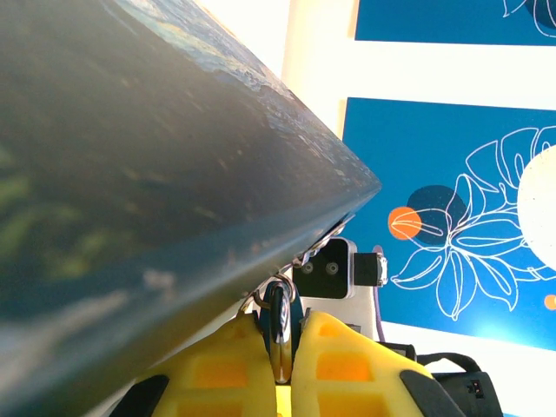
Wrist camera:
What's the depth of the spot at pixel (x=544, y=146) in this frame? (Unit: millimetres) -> Roughly 596 millimetres from the viewpoint.
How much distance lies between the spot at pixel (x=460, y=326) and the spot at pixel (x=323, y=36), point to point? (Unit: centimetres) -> 61.3 centimetres or so.
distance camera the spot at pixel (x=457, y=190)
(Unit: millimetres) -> Roughly 624 millimetres.
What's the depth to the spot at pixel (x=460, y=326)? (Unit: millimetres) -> Approximately 620 millimetres.
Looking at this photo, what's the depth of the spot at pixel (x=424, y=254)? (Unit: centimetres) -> Close to 63.3 centimetres.
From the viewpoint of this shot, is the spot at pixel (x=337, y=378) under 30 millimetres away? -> no
